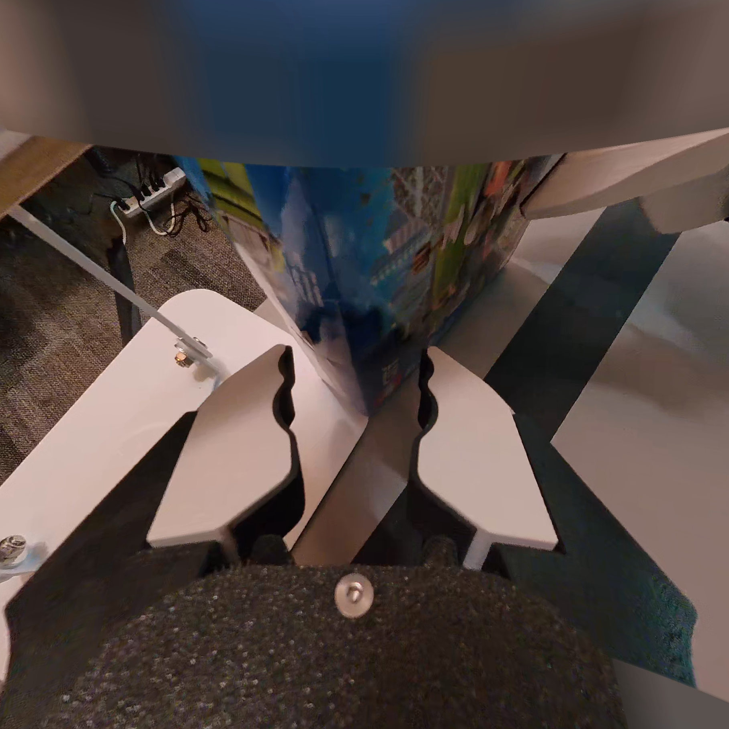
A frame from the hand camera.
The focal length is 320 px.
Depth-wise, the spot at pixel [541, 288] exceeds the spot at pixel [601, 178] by 11 cm.
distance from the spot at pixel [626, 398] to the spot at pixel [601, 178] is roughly 13 cm
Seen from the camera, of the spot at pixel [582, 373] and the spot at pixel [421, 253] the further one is the spot at pixel [582, 373].
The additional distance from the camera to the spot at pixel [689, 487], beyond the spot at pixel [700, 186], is 5 cm.
